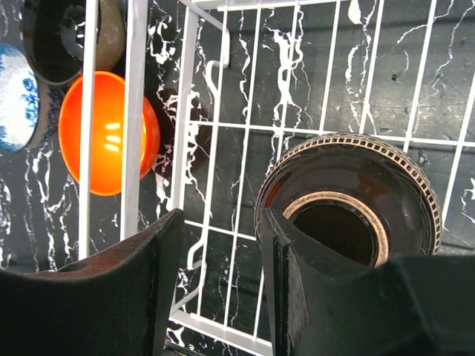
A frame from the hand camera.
Question: Does a leftward nudge carry the red-orange bowl at (109, 89) toward the centre or away from the centre of the image?
Answer: Away from the centre

Question: Which border of the frame, right or left, lies nearest the red-orange bowl at (109, 89)?
Answer: Left

